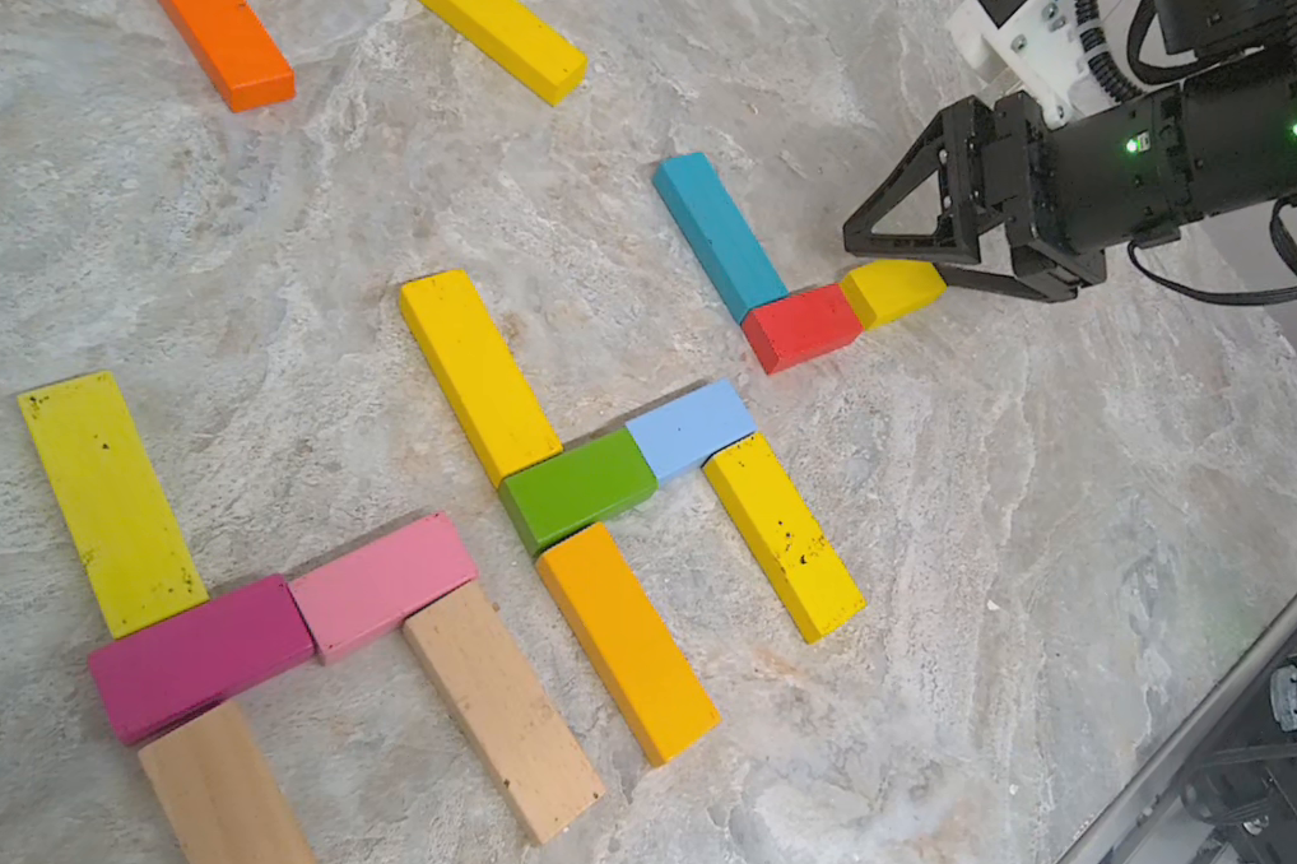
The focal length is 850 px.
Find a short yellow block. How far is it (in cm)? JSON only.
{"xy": [799, 561], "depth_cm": 38.0}
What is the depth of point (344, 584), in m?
0.30
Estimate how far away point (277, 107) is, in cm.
37.8
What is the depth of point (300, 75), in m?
0.39
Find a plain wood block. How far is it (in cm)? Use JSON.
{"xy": [468, 651], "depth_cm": 31.2}
